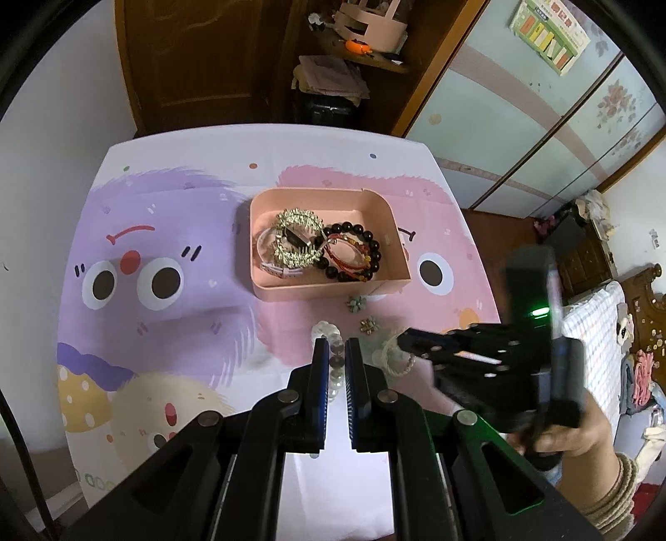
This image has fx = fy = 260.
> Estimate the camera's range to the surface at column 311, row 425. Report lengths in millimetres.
71 mm.
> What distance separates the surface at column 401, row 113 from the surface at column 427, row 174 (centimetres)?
45.9 cm.
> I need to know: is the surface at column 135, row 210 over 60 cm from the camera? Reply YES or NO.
NO.
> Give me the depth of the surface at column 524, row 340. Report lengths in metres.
0.116 m.
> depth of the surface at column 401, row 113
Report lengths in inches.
28.3 in.
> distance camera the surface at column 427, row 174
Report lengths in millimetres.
448 mm.
